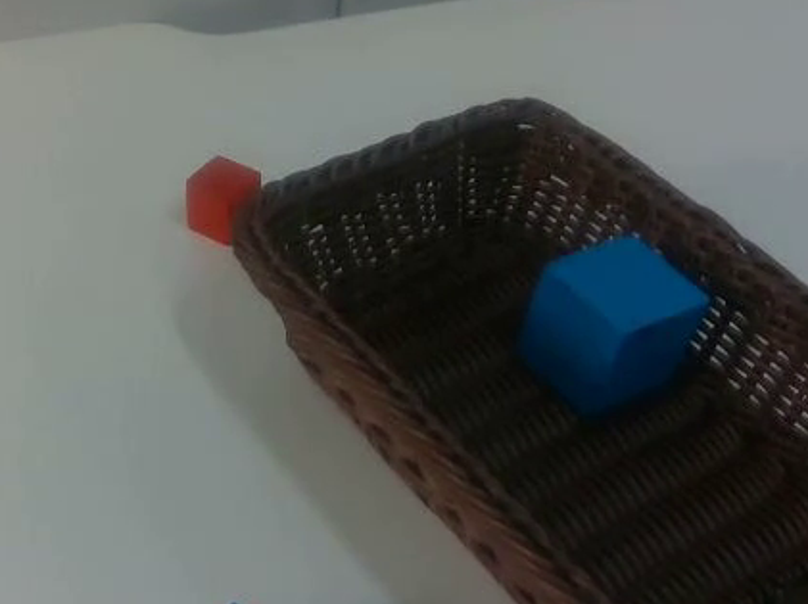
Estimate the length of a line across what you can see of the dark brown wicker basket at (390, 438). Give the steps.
Actual span ≈ 18.1 cm
Edge pixels: (425, 503), (724, 222)
Span in pixels = √((724 - 425)² + (503 - 222)²) = 410 px
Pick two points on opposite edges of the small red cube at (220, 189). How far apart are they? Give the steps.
Actual span ≈ 4.1 cm
Edge pixels: (198, 235), (234, 161)
Span in pixels = √((234 - 198)² + (235 - 161)²) = 82 px
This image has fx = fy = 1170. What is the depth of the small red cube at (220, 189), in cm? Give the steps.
Depth = focal length × actual span / span in pixels = 1170 × 4.1 / 82 = 58.5 cm
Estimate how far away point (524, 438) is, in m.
0.508
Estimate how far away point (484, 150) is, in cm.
56.4
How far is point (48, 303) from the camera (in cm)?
57.1
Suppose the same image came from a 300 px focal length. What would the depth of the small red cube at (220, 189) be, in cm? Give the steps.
Depth = focal length × actual span / span in pixels = 300 × 4.1 / 82 = 15.0 cm
